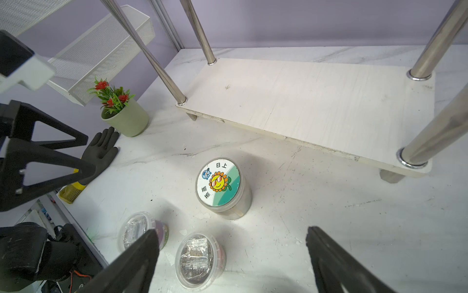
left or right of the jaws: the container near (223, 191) Left
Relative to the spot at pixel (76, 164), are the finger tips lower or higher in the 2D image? Lower
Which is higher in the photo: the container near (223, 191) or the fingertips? The container near (223, 191)
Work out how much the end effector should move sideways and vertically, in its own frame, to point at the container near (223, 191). Left: 0.6 in / down: 3.6 in
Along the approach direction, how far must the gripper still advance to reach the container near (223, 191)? 5.4 in
